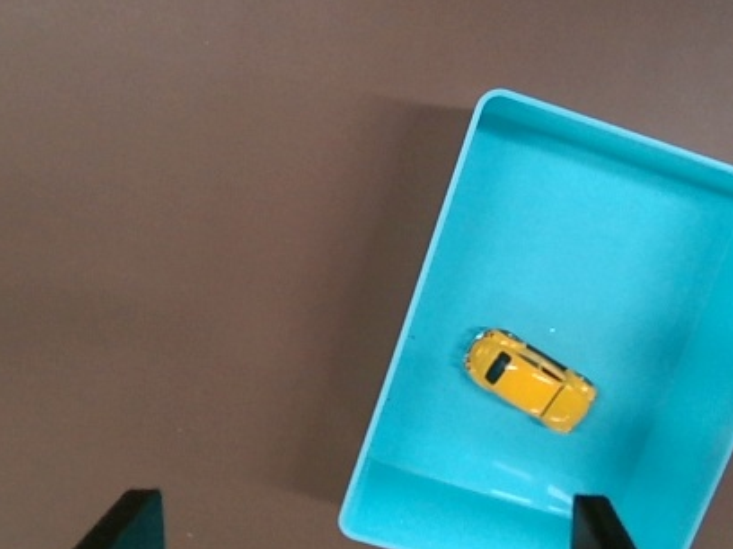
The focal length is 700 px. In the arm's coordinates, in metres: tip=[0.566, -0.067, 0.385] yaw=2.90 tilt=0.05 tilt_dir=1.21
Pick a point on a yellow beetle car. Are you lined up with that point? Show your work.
Yellow beetle car: pixel (512, 370)
Spot straight below the gripper: (403, 253)
Gap right in the image ≈ 0.082 m
Gap up in the image ≈ -0.088 m
Image right, in the arm's axes = (cos(yaw), sin(yaw)) = (cos(2.90), sin(2.90)) = (-0.971, 0.239)
Image up, in the arm's axes = (-sin(yaw), cos(yaw)) = (-0.239, -0.971)
Move = gap right · image right + gap up · image up = 0.082 · (-0.971, 0.239) + (-0.088) · (-0.239, -0.971) = (-0.059, 0.105) m
Target = tip + move = (0.566, -0.067) + (-0.059, 0.105) = (0.507, 0.038) m
Distance to move = √((-0.059)² + 0.105²) = 0.120 m
Lined up (within 0.02 m)? 0.120 ≥ 0.02, so no
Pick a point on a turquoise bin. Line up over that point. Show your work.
Turquoise bin: pixel (649, 262)
Spot straight below the gripper: (403, 253)
Gap right in the image ≈ 0.193 m
Gap up in the image ≈ -0.010 m
Image right, in the arm's axes = (cos(yaw), sin(yaw)) = (cos(2.90), sin(2.90)) = (-0.971, 0.239)
Image up, in the arm's axes = (-sin(yaw), cos(yaw)) = (-0.239, -0.971)
Move = gap right · image right + gap up · image up = 0.193 · (-0.971, 0.239) + (-0.010) · (-0.239, -0.971) = (-0.185, 0.056) m
Target = tip + move = (0.566, -0.067) + (-0.185, 0.056) = (0.381, -0.011) m
Distance to move = √((-0.185)² + 0.056²) = 0.193 m
Already lined up (within 0.02 m)? 0.193 ≥ 0.02, so no
